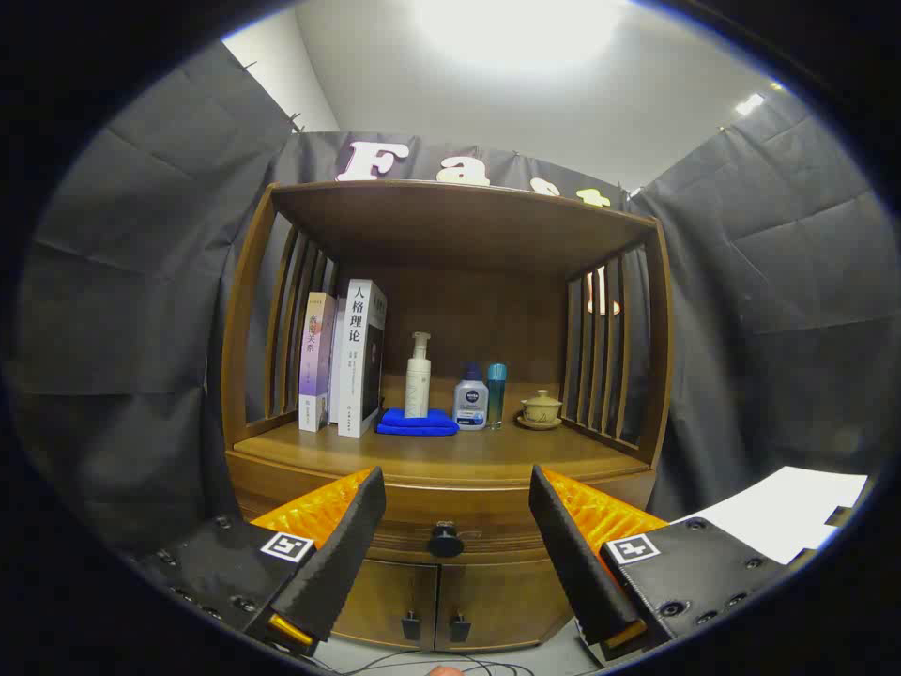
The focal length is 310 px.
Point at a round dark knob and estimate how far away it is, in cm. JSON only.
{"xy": [445, 545], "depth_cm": 25.1}
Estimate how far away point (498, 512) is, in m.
0.291
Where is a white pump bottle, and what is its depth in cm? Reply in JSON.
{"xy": [416, 364], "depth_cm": 55.3}
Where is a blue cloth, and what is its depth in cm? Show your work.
Position in the image: (436, 425)
Edges: (379, 421), (455, 423)
Size in pixels = sqrt((455 - 379)^2 + (423 - 421)^2) = 76 px
Physical size ≈ 12.4 cm
Depth = focal length * physical size / size in pixels = 310 * 12.4 / 76 = 50.6 cm
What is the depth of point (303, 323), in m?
0.461
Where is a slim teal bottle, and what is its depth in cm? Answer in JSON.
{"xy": [495, 376], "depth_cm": 56.2}
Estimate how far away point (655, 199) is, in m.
1.076
